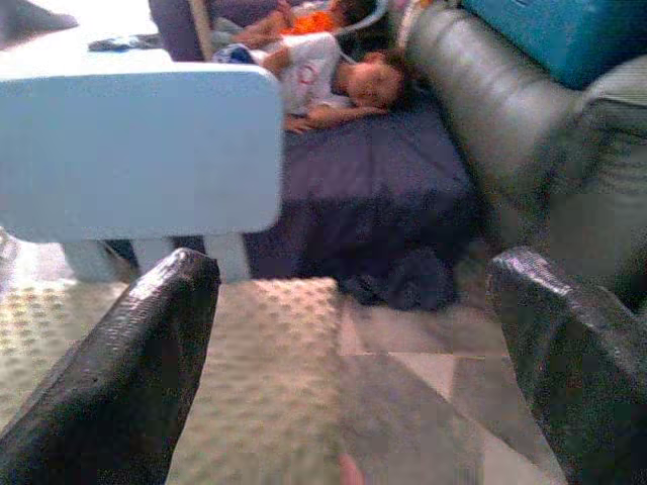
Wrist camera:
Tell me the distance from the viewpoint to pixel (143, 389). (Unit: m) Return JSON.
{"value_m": 0.063}
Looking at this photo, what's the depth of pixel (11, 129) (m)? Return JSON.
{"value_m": 0.414}
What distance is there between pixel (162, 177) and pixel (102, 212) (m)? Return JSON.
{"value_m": 0.088}
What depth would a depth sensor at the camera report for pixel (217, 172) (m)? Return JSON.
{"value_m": 0.444}
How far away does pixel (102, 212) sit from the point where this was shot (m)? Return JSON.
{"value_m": 0.467}
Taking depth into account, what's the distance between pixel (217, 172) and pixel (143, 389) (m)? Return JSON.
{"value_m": 0.403}
